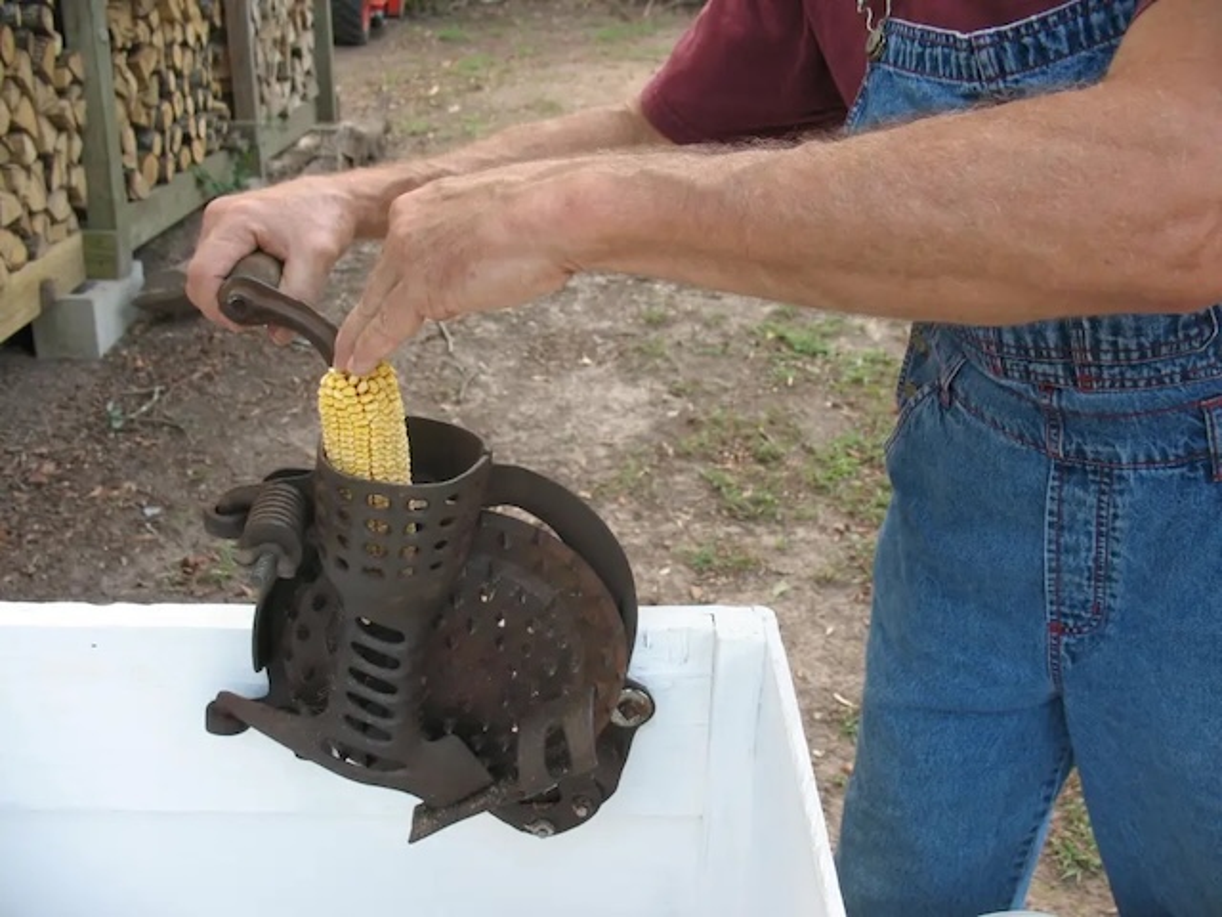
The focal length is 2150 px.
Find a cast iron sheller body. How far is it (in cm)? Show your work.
Pixel: (442, 635)
Opposite edges: (228, 493), (625, 753)
Apparent size = sqrt((625 - 228)^2 + (753 - 493)^2) = 475 px
Real size: about 27.6 cm
Distance = focal length * real size / apparent size = 2150 * 27.6 / 475 = 124.9 cm
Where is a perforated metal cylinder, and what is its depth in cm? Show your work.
Pixel: (401, 524)
Opposite edges: (346, 610), (472, 434)
Apparent size = sqrt((472 - 346)^2 + (610 - 434)^2) = 216 px
Real size: about 12.0 cm
Distance = focal length * real size / apparent size = 2150 * 12.0 / 216 = 119.4 cm
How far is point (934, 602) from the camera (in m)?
1.395
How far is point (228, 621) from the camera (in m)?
1.326
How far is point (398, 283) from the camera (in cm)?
118.1
